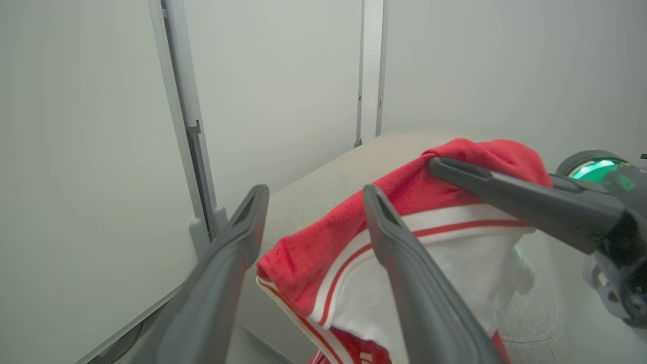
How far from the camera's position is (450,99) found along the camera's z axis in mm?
1082

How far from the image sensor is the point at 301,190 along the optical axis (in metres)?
0.567

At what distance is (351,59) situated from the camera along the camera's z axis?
49.26 inches

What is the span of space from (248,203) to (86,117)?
1.788 ft

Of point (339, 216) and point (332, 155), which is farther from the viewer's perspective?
point (332, 155)

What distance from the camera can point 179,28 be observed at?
1.789ft

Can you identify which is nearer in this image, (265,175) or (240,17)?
(240,17)

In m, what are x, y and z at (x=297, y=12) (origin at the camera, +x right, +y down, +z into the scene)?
(-0.093, -0.574, 0.860)

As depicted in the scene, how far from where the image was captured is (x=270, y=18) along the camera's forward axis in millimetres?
762

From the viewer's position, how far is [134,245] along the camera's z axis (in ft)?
1.779

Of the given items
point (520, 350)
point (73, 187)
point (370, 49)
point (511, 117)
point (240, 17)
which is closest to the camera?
point (520, 350)

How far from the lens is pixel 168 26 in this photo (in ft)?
1.753

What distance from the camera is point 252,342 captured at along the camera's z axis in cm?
59.3

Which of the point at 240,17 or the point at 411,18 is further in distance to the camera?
the point at 411,18

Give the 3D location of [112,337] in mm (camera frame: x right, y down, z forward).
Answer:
(-478, 369, 526)

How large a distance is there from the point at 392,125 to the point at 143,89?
3.575ft

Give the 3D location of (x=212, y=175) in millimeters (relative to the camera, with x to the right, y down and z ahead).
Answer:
(-319, 2, 697)

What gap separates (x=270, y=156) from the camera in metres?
0.888

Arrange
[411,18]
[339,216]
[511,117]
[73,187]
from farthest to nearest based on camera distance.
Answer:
[411,18] > [511,117] > [73,187] > [339,216]

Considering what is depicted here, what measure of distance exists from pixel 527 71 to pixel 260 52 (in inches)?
37.44

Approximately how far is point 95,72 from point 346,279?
22.76 inches

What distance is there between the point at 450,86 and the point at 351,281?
114.9cm

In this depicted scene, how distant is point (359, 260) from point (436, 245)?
45mm
